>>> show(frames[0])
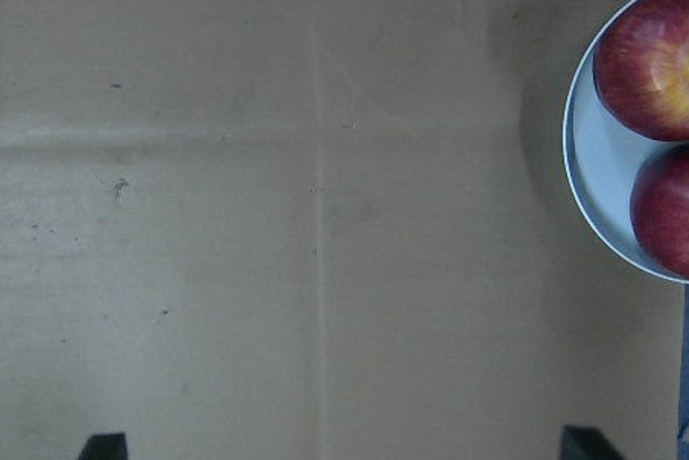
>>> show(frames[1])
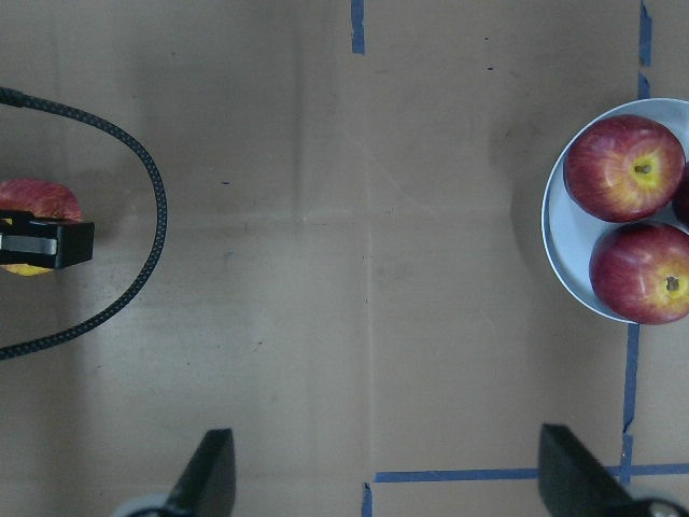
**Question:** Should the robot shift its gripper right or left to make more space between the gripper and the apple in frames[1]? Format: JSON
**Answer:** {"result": "left"}

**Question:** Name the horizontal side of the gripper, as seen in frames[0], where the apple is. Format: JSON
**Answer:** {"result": "right"}

